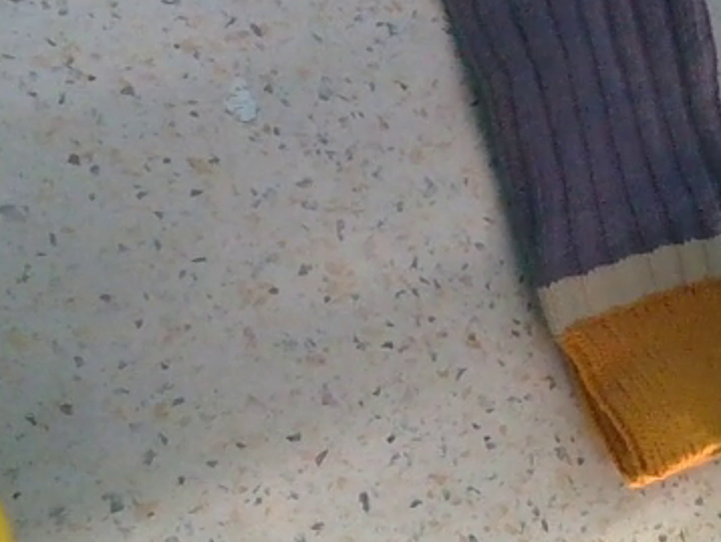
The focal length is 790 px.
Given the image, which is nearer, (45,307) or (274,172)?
(45,307)

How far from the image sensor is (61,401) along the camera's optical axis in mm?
155

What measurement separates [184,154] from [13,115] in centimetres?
3.6

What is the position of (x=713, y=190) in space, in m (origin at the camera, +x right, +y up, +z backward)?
(0.099, 0.023, -0.219)

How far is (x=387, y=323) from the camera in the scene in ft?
0.612

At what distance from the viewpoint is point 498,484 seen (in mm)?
191

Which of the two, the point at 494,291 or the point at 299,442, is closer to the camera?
the point at 299,442

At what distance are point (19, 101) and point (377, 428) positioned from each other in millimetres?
105

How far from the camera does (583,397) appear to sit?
202 millimetres

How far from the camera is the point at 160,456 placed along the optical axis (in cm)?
16.0

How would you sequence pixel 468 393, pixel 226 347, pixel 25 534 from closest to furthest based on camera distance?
pixel 25 534 < pixel 226 347 < pixel 468 393

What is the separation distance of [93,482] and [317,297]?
0.202 ft

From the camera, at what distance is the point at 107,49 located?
171mm

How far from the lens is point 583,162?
0.668 feet

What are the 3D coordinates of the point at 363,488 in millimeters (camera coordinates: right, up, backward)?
(1, -49, -177)

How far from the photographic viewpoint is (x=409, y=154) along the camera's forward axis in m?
0.197

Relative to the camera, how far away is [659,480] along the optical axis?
0.692 ft

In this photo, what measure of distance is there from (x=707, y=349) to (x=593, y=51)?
0.277ft

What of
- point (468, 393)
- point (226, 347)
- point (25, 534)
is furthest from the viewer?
point (468, 393)

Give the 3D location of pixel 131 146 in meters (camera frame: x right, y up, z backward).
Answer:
(-0.050, 0.027, -0.169)

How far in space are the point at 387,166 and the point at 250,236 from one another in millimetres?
40

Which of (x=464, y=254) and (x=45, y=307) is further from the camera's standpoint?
(x=464, y=254)

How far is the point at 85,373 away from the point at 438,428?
0.266 feet
